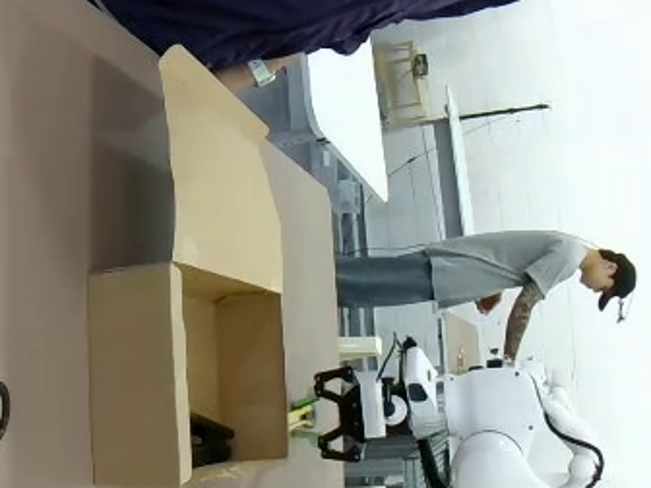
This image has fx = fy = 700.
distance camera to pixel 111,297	0.56 m
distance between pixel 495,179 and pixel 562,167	0.44 m
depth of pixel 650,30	4.09 m
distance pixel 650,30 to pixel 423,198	1.89 m
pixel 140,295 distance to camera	0.55 m
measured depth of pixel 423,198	4.26 m
